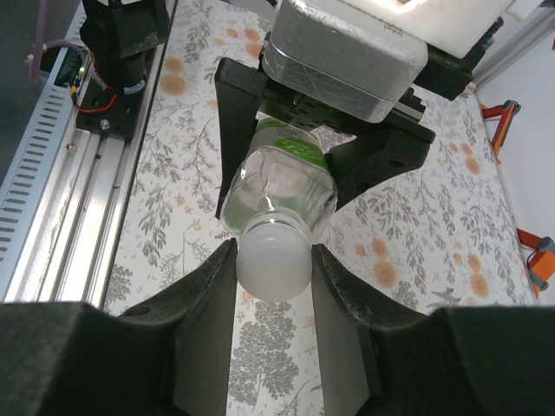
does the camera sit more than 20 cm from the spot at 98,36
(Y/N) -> Y
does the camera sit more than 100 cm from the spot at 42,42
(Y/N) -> N
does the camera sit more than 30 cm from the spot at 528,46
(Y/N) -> Y
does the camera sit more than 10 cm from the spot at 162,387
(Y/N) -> N
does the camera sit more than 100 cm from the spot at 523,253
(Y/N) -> N
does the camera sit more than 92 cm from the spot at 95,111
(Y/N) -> N
